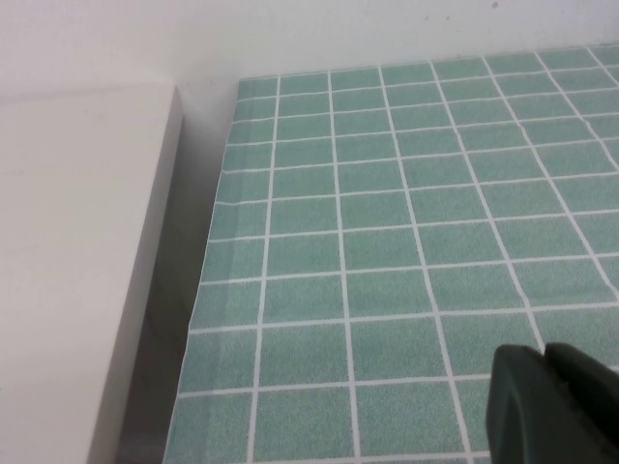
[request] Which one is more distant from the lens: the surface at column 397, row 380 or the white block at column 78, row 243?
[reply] white block at column 78, row 243
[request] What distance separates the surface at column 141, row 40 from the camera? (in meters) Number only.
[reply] 0.53
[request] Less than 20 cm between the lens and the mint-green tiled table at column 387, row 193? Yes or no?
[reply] No.
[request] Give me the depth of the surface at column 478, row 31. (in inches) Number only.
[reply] 21
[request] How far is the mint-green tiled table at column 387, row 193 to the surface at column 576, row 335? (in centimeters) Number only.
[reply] 16
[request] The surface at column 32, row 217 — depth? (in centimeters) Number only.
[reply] 40
